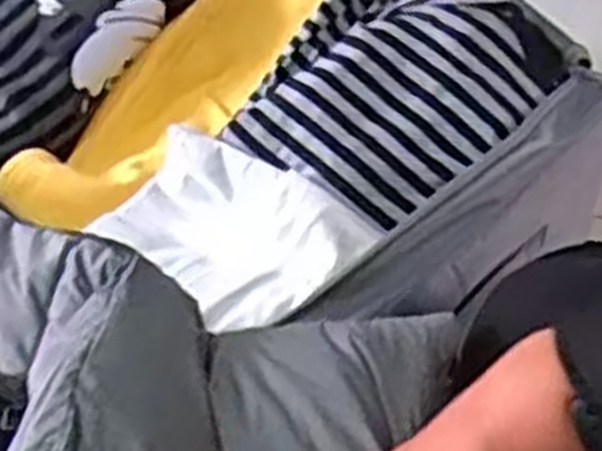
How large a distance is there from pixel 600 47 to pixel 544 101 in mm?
688

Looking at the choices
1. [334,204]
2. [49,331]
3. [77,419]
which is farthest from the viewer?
[334,204]

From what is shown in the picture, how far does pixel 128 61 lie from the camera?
2.887 ft

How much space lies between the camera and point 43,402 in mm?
487

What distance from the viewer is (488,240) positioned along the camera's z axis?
2.364 feet

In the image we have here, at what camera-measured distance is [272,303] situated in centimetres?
71.8

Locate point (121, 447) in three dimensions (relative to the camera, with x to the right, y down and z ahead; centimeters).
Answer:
(-7.6, 9.5, 46.9)

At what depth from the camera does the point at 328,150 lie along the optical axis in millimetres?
758

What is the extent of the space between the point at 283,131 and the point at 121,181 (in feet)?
0.449

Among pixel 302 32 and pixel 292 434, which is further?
pixel 302 32

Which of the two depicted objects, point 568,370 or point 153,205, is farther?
point 153,205

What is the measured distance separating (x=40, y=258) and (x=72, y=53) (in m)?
0.323

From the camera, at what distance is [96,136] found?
875 millimetres

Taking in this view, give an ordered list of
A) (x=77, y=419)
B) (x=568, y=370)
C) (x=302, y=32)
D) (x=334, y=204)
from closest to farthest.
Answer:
(x=568, y=370) < (x=77, y=419) < (x=334, y=204) < (x=302, y=32)

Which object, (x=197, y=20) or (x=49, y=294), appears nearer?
(x=49, y=294)

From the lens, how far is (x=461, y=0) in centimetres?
78.6

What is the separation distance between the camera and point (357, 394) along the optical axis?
1.630ft

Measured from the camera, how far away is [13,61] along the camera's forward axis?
2.833 ft

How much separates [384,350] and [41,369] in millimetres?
161

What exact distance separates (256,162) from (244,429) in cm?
31.6

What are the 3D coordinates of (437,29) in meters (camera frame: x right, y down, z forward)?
(0.101, -0.145, 0.777)

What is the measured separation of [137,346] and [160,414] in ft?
0.126

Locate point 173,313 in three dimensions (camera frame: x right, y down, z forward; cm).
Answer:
(-6.3, 4.4, 54.5)
